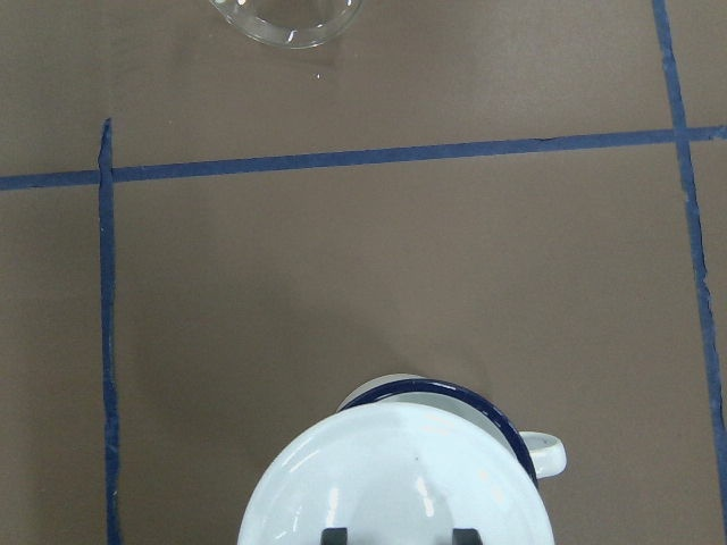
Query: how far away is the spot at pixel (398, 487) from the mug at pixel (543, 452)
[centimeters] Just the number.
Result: 11.5
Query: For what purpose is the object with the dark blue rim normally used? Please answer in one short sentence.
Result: It is normally used for drinking beverages.
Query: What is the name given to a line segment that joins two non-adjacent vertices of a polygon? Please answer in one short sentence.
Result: Such a line segment is called a diagonal.
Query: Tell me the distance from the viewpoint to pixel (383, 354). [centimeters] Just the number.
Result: 35.0
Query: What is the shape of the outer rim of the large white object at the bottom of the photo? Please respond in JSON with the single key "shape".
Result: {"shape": "round"}
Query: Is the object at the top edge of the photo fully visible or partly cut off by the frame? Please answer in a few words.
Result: Partly cut off
